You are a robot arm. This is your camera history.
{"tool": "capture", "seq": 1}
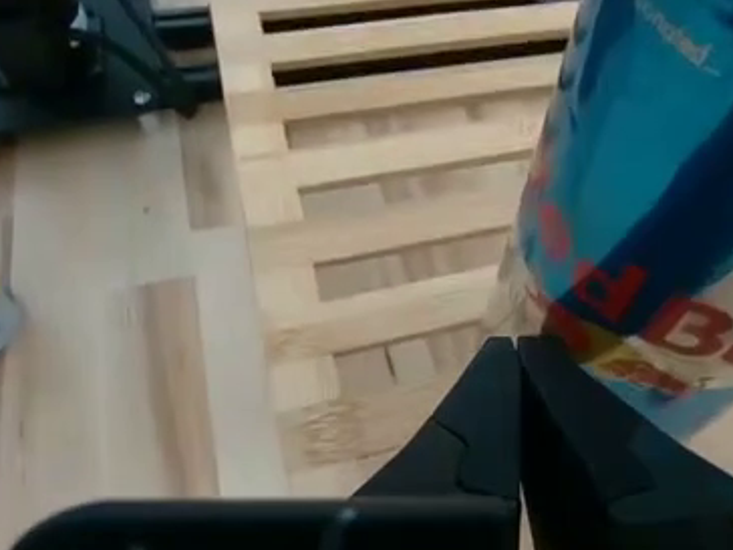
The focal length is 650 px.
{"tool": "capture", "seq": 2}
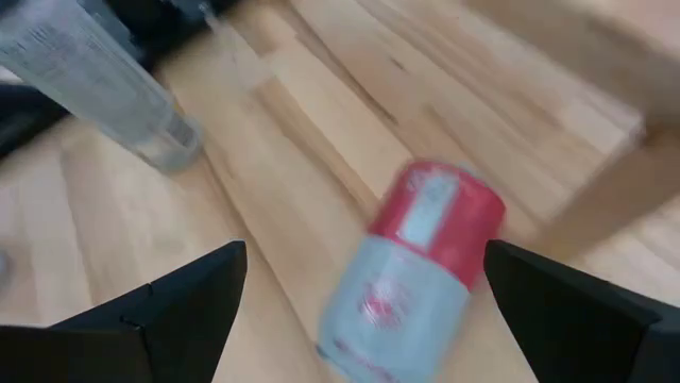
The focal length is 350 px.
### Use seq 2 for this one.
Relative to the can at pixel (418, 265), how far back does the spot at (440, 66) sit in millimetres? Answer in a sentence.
Subtracting the depth of the can at pixel (418, 265) from that of the spot at (440, 66) gives 124 millimetres.

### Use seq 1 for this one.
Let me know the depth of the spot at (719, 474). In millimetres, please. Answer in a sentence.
The depth of the spot at (719, 474) is 59 millimetres.

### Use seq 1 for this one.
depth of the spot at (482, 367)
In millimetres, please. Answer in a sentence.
The spot at (482, 367) appears at a camera distance of 91 millimetres.

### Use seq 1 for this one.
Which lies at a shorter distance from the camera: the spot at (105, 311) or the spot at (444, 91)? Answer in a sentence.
Of the spot at (105, 311) and the spot at (444, 91), the camera is closer to the spot at (444, 91).

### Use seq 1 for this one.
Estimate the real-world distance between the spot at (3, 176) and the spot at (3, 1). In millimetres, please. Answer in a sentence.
Measured point to point, the spot at (3, 176) and the spot at (3, 1) are 99 millimetres apart.

